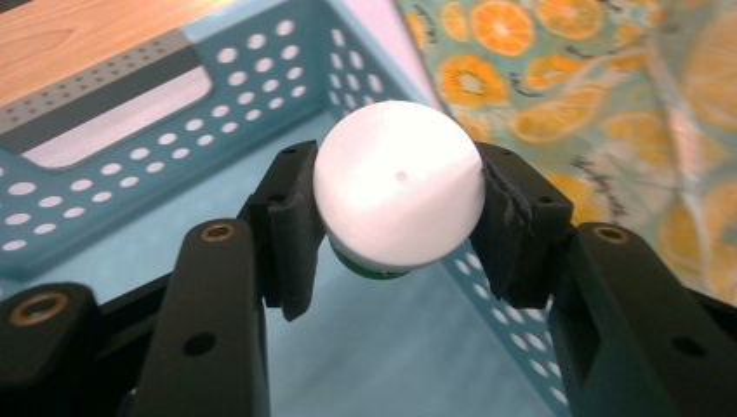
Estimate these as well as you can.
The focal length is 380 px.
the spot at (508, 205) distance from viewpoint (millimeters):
78
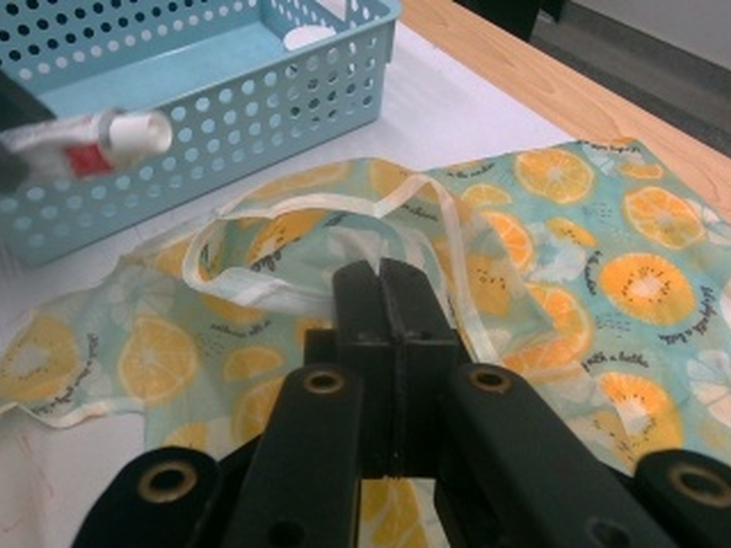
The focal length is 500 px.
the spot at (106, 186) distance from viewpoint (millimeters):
280
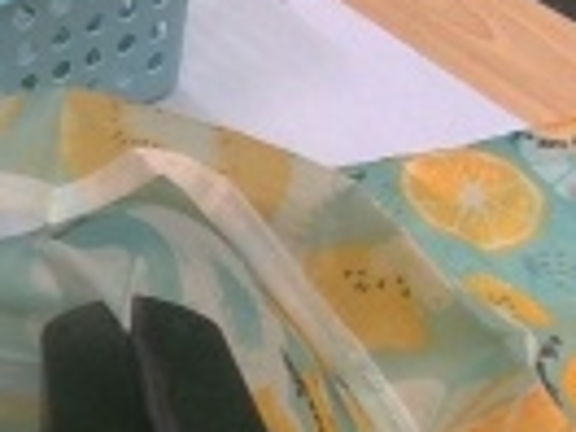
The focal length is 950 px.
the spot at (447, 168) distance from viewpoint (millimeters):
384
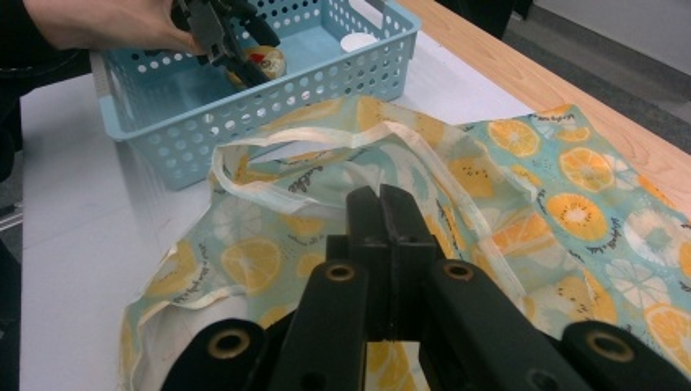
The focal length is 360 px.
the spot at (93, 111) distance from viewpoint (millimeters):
416
